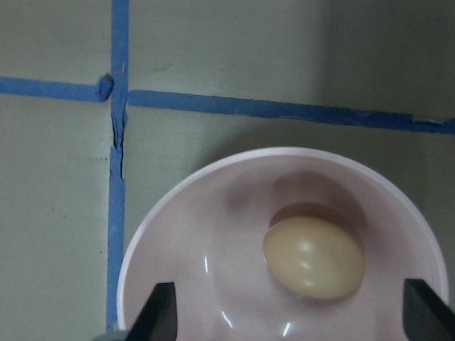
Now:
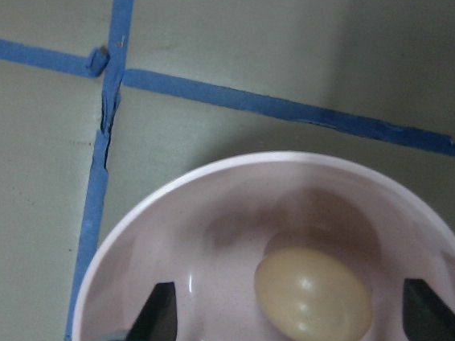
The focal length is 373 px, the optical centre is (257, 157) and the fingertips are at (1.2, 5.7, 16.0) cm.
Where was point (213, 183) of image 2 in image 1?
[214, 180]
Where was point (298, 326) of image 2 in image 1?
[304, 283]
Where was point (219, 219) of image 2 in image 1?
[224, 208]
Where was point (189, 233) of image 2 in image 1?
[200, 223]
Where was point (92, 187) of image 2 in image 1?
[112, 196]
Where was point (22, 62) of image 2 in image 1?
[40, 95]
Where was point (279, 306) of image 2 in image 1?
[286, 268]
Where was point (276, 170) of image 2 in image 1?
[265, 163]
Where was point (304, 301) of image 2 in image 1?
[307, 262]
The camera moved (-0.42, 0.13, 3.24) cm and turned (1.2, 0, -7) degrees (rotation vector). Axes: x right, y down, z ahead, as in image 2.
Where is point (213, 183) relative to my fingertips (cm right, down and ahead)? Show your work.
In image 1: (214, 180)
Lens distortion: small
With the camera's turn undone = (214, 180) rotated by (-1.2, 0, 7) degrees = (211, 182)
Disparity in x = 211 - 213 = -2 px, too small to triangulate
Depth: about 16.7 cm
Right of the camera = (x - centre x) * depth / focal length = (213 - 257) * 16.7 / 373 = -2.0 cm
Down from the camera = (y - centre y) * depth / focal length = (183 - 157) * 16.7 / 373 = 1.2 cm
From the fingertips = (right, down, depth) - fingertips = (-2.0, 1.2, 16.7) - (1.2, 5.7, 16.0) = (-3.2, -4.5, 0.7) cm
Between the fingers? no
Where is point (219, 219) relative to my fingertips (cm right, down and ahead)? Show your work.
In image 1: (224, 208)
Lens distortion: small
With the camera's turn undone = (224, 208) rotated by (-1.2, 0, 7) degrees = (217, 212)
Disparity in y = 212 - 219 = -7 px, too small to triangulate
Depth: about 18.6 cm
Right of the camera = (x - centre x) * depth / focal length = (219 - 257) * 18.6 / 373 = -1.9 cm
Down from the camera = (y - centre y) * depth / focal length = (219 - 157) * 18.6 / 373 = 3.1 cm
From the fingertips = (right, down, depth) - fingertips = (-1.9, 3.1, 18.6) - (1.2, 5.7, 16.0) = (-3.1, -2.6, 2.6) cm
Between the fingers? no
